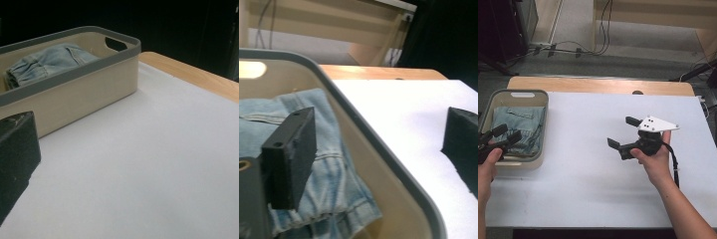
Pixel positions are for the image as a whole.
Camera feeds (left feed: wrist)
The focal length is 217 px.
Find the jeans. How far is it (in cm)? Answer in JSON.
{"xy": [46, 62], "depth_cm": 37.0}
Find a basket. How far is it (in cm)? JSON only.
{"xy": [69, 94], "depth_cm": 30.9}
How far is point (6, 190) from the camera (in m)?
0.065
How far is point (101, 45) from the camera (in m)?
0.471
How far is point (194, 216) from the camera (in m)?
0.213
